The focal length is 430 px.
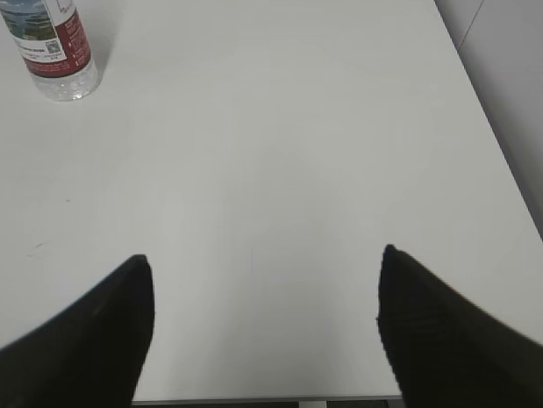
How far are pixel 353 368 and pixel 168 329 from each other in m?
0.137

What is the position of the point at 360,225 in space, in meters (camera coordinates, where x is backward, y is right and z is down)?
(-0.381, 0.078, 0.019)

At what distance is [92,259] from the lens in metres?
0.351

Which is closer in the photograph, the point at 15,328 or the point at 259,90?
the point at 15,328

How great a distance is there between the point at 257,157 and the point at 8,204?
222 millimetres

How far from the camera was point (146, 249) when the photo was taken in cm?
35.8

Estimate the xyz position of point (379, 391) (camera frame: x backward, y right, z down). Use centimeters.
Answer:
(-30.8, 7.5, 13.1)

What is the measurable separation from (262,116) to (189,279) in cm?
19.1

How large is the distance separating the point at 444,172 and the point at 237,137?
0.675 feet

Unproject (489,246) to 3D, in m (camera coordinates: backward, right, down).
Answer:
(-0.377, 0.188, 0.036)

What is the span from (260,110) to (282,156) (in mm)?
65

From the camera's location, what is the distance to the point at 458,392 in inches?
3.09

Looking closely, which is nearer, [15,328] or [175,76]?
[15,328]

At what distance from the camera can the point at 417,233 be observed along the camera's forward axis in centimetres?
38.0

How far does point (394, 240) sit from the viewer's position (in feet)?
1.231

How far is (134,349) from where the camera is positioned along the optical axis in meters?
0.106

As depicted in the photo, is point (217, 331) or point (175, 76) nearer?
point (217, 331)

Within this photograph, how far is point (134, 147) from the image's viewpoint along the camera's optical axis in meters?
0.415

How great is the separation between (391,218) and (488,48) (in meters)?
0.281

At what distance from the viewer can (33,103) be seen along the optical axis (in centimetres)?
44.0

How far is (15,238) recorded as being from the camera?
1.170 feet
